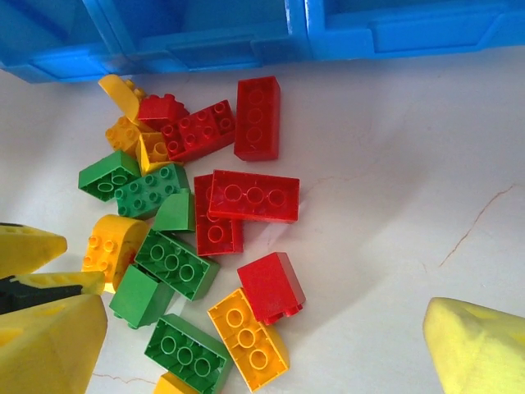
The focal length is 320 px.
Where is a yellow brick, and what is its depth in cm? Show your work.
Location: (247, 338)
Opposite edges: (227, 295), (273, 379)
Apparent span = √((273 − 227)² + (379 − 295)²) = 96 px
Physical span ≈ 6.4 cm
Distance from the camera = focal length × physical span / apparent span = 320 × 6.4 / 96 = 21.3 cm
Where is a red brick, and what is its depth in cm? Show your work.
Location: (271, 287)
Opposite edges: (259, 258), (283, 316)
Apparent span = √((283 − 259)² + (316 − 258)²) = 63 px
Physical span ≈ 4.3 cm
Distance from the camera = focal length × physical span / apparent span = 320 × 4.3 / 63 = 21.8 cm
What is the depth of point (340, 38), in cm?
21.6
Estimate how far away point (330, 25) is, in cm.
21.2
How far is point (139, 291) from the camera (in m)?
0.25
